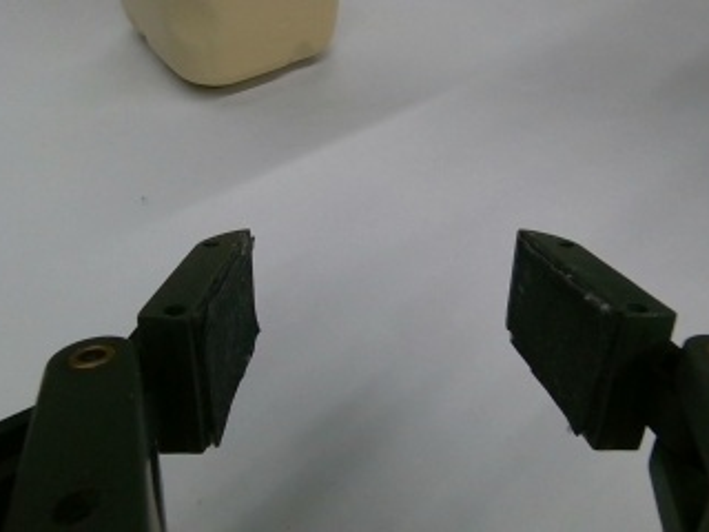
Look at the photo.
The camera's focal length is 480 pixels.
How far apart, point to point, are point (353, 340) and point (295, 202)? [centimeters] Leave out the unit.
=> 5.9
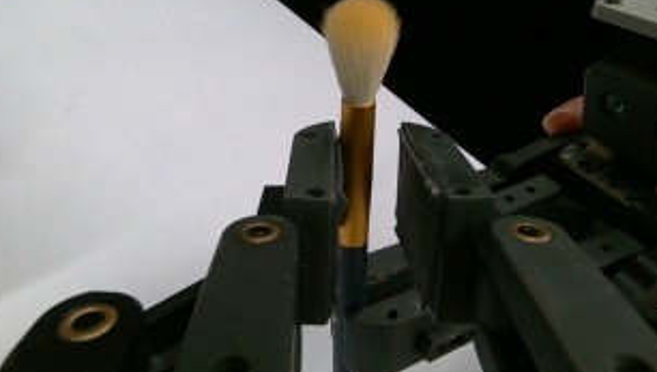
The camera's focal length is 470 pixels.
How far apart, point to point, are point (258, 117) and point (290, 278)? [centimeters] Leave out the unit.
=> 34.2
